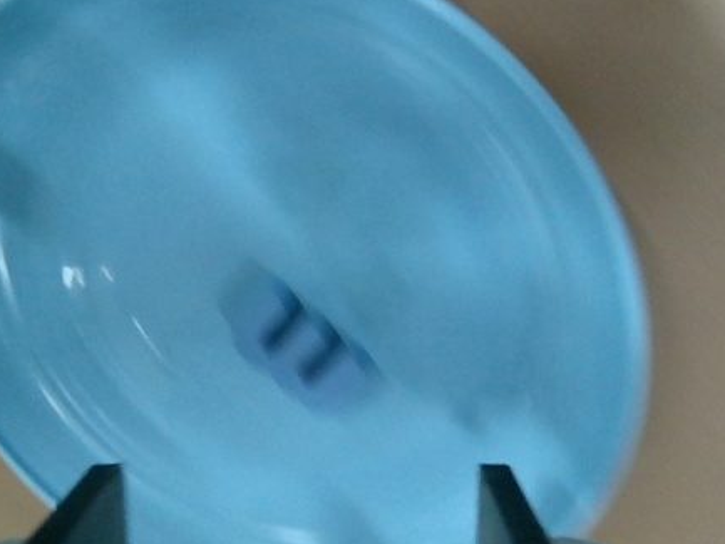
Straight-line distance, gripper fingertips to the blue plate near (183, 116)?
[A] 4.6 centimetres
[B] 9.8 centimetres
B
